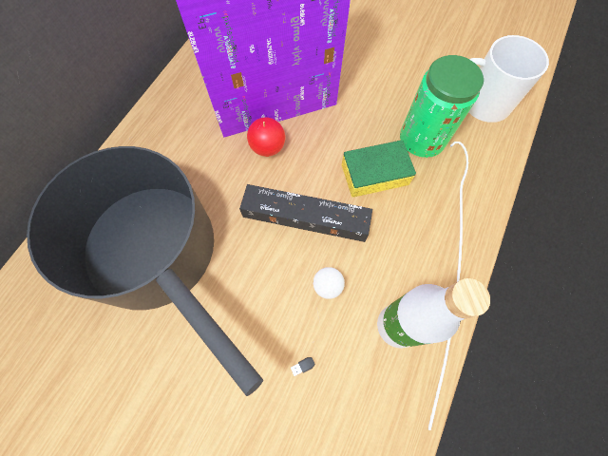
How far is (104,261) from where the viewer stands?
0.529 metres

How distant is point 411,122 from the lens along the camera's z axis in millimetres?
548

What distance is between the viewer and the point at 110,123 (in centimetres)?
65.6

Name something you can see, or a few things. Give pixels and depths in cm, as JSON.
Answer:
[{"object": "plug", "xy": [303, 366], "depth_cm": 47.5}, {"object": "ball", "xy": [329, 282], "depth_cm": 47.9}, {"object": "jar", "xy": [441, 104], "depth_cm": 48.1}, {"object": "mug", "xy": [503, 85], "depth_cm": 55.0}]

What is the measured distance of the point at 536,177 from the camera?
1.277 m

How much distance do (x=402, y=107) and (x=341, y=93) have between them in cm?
11.1

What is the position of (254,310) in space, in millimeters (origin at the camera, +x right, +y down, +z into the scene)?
(-71, 117, 509)

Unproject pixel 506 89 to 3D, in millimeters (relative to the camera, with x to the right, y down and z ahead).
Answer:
(315, -214, 554)

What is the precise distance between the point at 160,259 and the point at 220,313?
0.123m

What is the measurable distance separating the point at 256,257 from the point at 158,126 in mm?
297

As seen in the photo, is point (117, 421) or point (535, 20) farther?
point (535, 20)

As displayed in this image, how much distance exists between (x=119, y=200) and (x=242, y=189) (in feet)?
0.637

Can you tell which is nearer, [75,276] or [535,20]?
[75,276]

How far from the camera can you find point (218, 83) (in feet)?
1.641

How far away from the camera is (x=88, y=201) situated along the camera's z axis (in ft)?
1.704

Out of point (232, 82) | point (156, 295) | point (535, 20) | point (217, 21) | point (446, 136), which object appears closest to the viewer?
point (217, 21)

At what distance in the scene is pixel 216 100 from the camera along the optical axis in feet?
1.730

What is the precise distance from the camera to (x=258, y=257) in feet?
1.759
